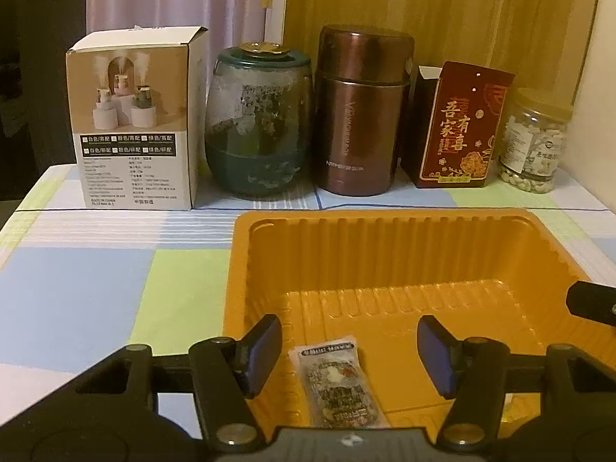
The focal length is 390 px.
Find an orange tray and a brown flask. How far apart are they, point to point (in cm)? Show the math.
Orange tray: pixel (362, 276), depth ≈ 33.0 cm
Brown flask: pixel (362, 78), depth ≈ 39.7 cm
Difference in the image plane ≈ 20.1 cm
Depth difference = 39.7 − 33.0 = 6.7 cm
Distance = √(difference in the image plane² + depth difference²) = √(20.1² + 6.7²) = 21.2 cm
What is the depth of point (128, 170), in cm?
35.7
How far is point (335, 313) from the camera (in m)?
0.31
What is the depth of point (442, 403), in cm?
24.4
